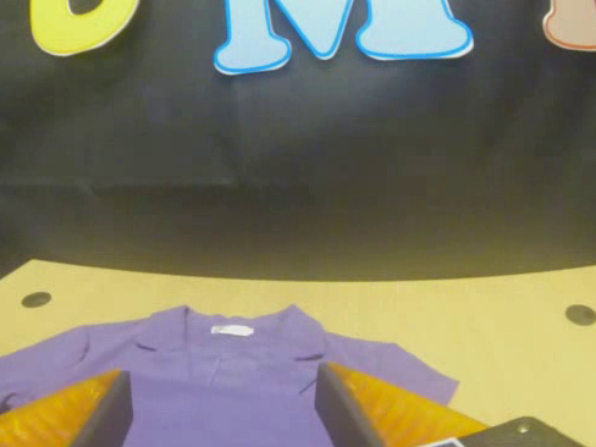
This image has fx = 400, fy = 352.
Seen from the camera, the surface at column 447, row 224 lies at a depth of 55 centimetres.
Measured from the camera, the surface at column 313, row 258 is 61 centimetres away.
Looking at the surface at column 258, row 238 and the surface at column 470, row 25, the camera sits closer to the surface at column 470, row 25.
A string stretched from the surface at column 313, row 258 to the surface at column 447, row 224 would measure 21 centimetres.
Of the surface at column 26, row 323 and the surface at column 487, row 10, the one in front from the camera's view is the surface at column 487, row 10.
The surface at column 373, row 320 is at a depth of 50 centimetres.
